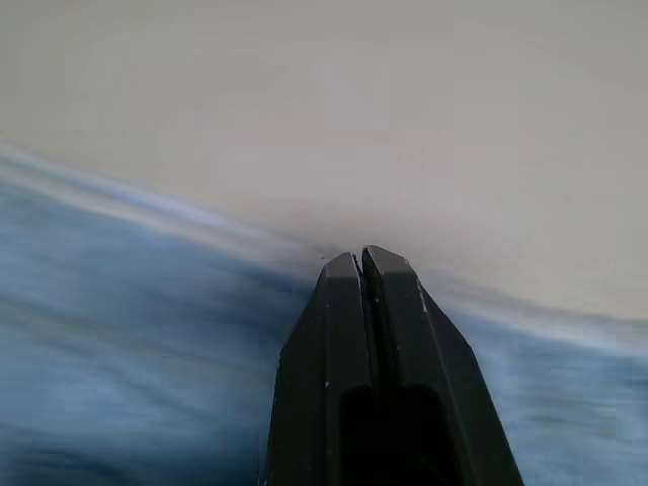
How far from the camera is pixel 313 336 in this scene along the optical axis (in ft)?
0.219

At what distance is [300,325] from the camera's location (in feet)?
0.228

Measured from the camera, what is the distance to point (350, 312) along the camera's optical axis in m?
0.069

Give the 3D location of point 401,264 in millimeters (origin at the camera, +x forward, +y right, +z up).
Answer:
(79, 16, -4)

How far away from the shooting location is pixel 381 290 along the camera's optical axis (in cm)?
7.2

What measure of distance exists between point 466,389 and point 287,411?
27 mm

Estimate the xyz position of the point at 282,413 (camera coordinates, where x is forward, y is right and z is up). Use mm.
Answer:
(58, -5, -25)

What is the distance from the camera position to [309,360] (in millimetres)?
63

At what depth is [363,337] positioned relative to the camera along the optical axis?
0.212ft

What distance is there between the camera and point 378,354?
66mm

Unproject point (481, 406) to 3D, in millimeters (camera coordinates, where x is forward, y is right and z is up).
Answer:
(58, 24, -24)

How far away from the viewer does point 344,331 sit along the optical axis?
6.6 cm

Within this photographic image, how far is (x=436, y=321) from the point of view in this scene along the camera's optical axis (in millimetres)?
67
